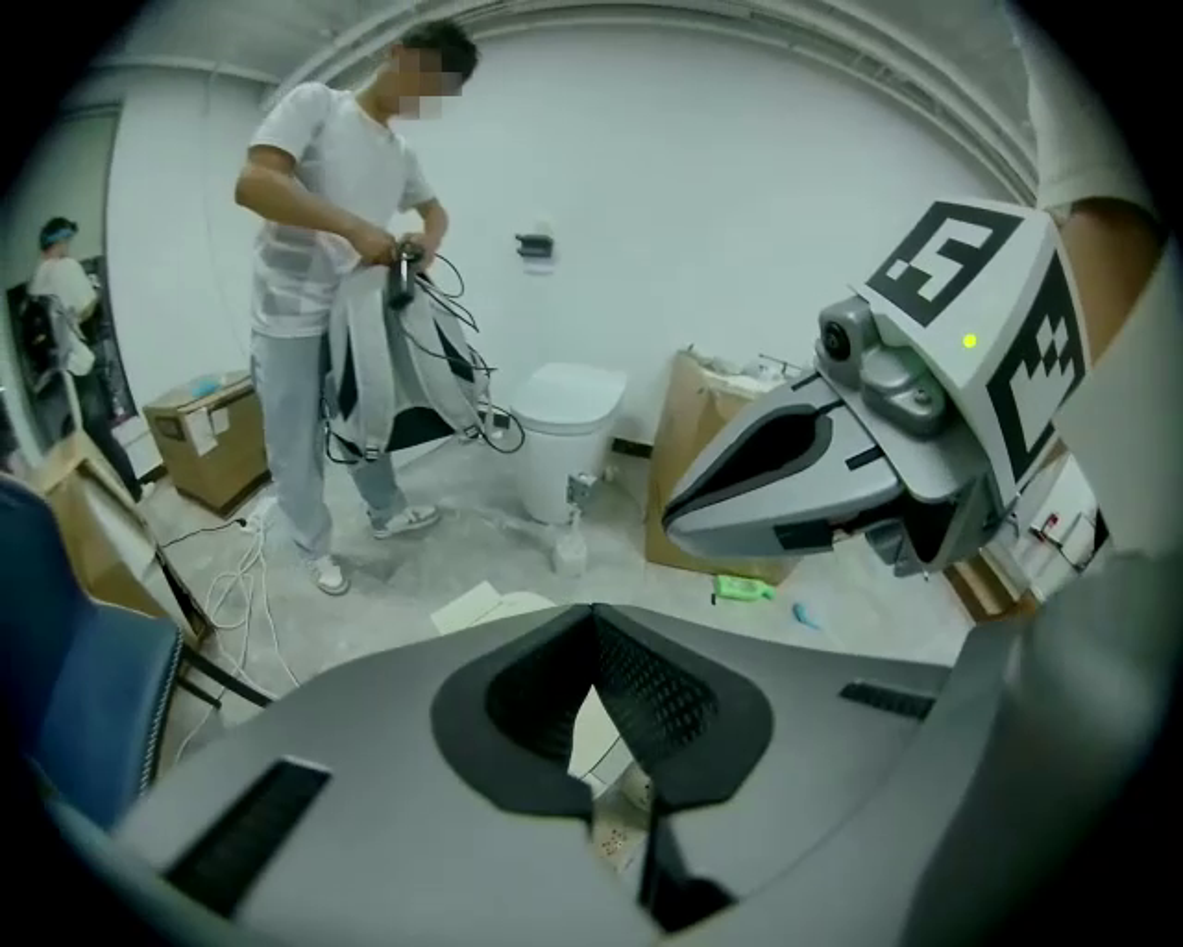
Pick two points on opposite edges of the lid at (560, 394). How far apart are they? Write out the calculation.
Real size ≈ 39.5 cm
Edges: (517, 389), (620, 401)
Size in the image = √((620 - 517)² + (401 - 389)²) = 104 px
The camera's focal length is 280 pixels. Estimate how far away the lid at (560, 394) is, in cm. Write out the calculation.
Depth = focal length · real size / size in the image = 280 · 39.5 / 104 = 106.3 cm
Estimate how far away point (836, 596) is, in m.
0.920
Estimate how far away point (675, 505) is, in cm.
14.7
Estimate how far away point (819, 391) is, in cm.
11.9
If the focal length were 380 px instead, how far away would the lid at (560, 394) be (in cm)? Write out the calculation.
Depth = focal length · real size / size in the image = 380 · 39.5 / 104 = 144.3 cm
